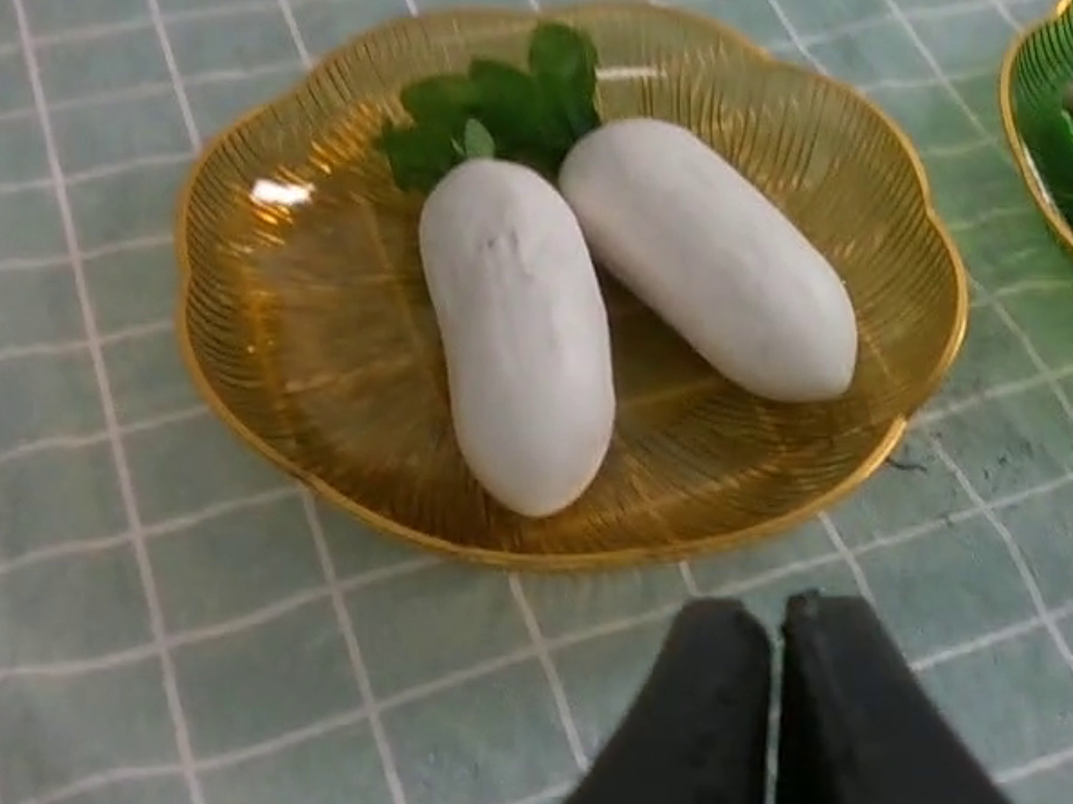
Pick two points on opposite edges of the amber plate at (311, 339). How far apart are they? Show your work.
True span: about 24.0 cm
Edges: (181, 307), (962, 266)
Span in pixels = sqrt((962 - 181)^2 + (307 - 266)^2) = 782 px
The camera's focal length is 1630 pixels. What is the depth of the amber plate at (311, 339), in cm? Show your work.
Depth = focal length * true span / span in pixels = 1630 * 24.0 / 782 = 50.0 cm
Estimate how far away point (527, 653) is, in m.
0.44
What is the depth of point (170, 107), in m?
0.59
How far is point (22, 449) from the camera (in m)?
0.48
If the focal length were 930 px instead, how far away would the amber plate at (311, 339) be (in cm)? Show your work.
Depth = focal length * true span / span in pixels = 930 * 24.0 / 782 = 28.5 cm
